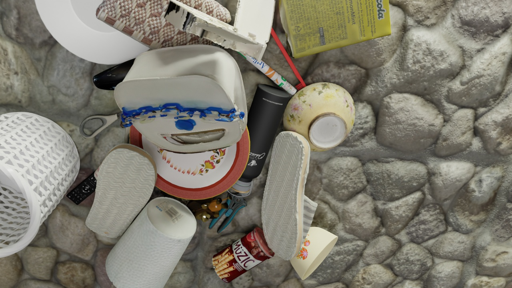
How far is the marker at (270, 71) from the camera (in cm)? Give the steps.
Edges: (240, 52), (294, 94)
Real size parallel to the image plane ~ 12.3 cm
Size in pixels = sqrt((294 - 240)**2 + (94 - 52)**2) = 68 px
Focal length ~ 370 px
Distance from the camera = focal length * real size / size in pixels = 370 * 12.3 / 68 = 66.9 cm
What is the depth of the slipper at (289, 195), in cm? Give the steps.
Edges: (302, 136), (279, 257)
Real size parallel to the image plane ~ 24.4 cm
Size in pixels = sqrt((302 - 279)**2 + (257 - 136)**2) = 123 px
Distance from the camera = focal length * real size / size in pixels = 370 * 24.4 / 123 = 73.4 cm
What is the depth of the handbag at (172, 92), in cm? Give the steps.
Edges: (115, 98), (246, 98)
Real size parallel to the image plane ~ 21.0 cm
Size in pixels = 246 - 115 = 131 px
Distance from the camera = focal length * real size / size in pixels = 370 * 21.0 / 131 = 59.3 cm
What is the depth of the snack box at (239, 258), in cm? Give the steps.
Edges: (215, 271), (266, 240)
Real size parallel to the image plane ~ 13.0 cm
Size in pixels = sqrt((266 - 215)**2 + (271 - 240)**2) = 60 px
Distance from the camera = focal length * real size / size in pixels = 370 * 13.0 / 60 = 80.2 cm
